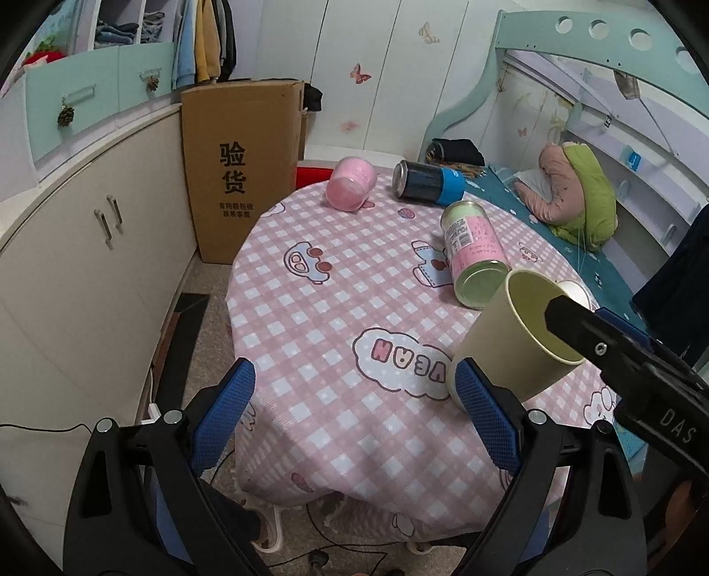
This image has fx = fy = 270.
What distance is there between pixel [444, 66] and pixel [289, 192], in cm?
125.7 centimeters
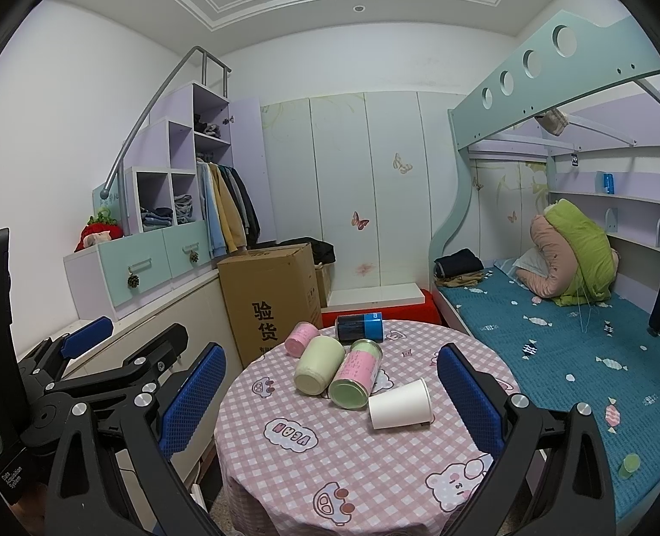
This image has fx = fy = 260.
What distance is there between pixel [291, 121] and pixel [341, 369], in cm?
182.1 centimeters
